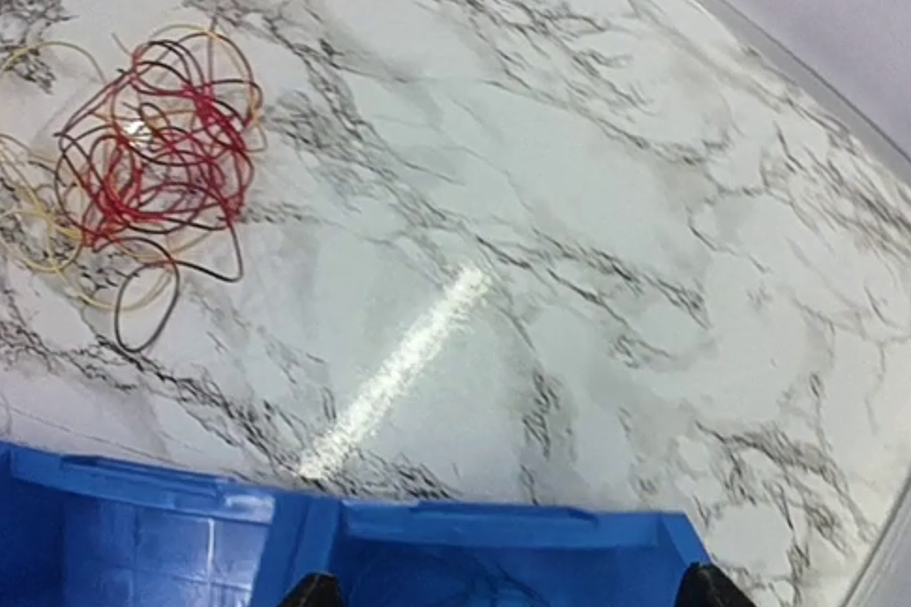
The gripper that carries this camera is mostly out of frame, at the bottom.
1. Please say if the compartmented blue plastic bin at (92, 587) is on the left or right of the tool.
left
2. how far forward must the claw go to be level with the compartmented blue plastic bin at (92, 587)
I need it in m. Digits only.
0.097
